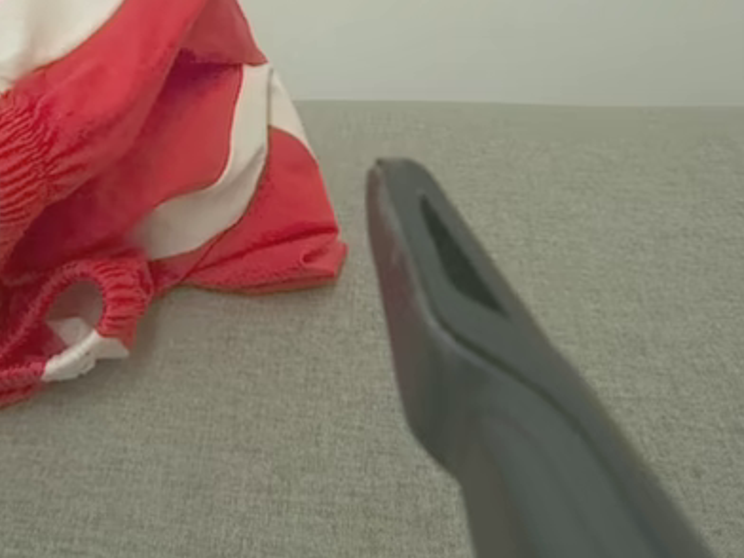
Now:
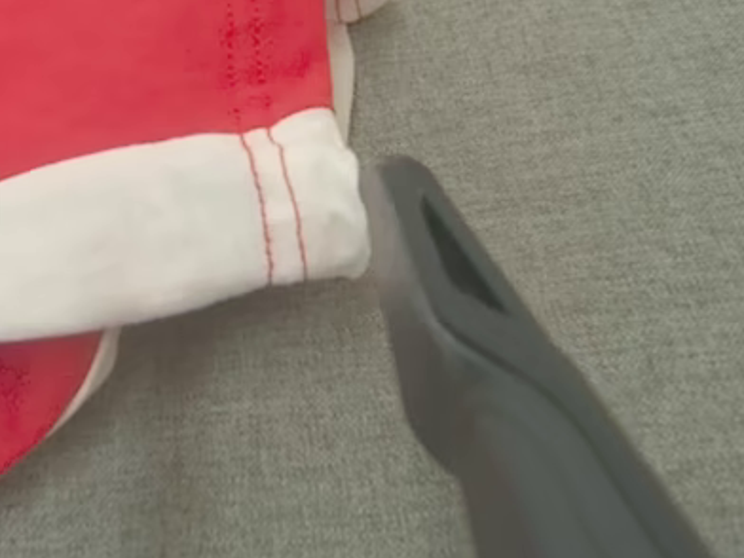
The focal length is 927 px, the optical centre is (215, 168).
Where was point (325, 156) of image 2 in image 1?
hidden
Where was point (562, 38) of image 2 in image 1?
[673, 442]
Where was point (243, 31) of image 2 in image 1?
hidden
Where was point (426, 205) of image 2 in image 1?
on the gripper
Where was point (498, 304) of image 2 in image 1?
on the gripper
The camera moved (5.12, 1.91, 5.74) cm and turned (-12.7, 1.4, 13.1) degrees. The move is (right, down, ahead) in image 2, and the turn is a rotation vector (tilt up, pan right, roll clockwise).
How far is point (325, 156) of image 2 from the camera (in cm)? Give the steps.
Match in image 1: hidden, so can't triangulate
Depth ≈ 16.1 cm
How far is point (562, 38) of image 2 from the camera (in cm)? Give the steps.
Match in image 1: (673, 442)
Lens distortion: small
Without the rotation = (673, 442) rotated by (12.7, -1.4, -13.1) degrees = (659, 126)
Disparity in x = 659 - 562 = 97 px
Pixels from centre = 659 - 215 = 444 px
Depth = (focal length × move right - pixels from centre × move ahead) / disparity = (927 × 5.12 - 444 × 5.74) / 97 = (4746.24 - 2548.56) / 97 = 2197.68 / 97 = 22.7 cm
